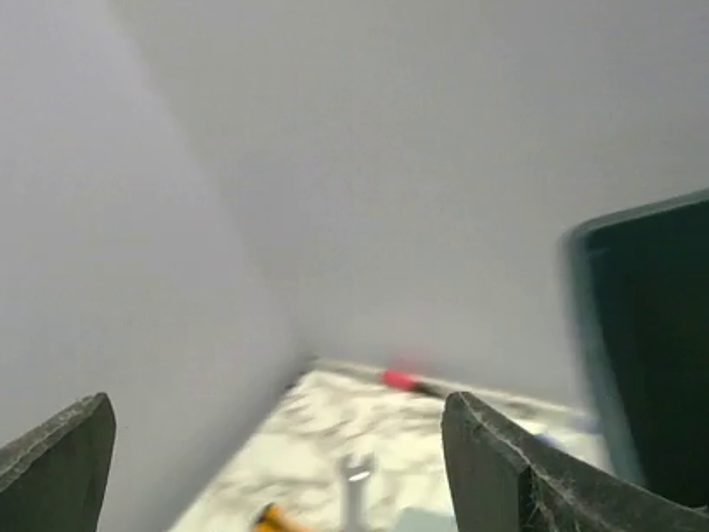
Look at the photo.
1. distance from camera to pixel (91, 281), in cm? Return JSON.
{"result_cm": 79}
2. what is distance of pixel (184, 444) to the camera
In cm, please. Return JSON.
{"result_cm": 89}
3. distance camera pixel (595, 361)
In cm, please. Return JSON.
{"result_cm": 34}
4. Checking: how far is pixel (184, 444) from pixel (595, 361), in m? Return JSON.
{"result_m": 0.68}
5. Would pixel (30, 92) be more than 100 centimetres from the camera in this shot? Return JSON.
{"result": false}
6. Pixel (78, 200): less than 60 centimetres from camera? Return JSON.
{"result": false}
